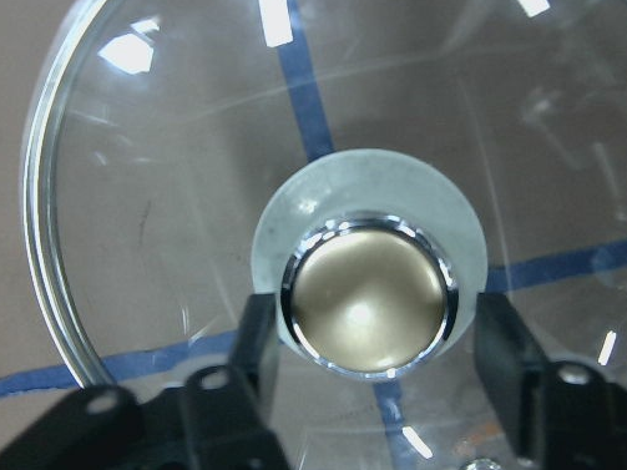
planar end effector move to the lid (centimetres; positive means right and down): (-0.1, -5.6)
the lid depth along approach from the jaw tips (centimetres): 5.2
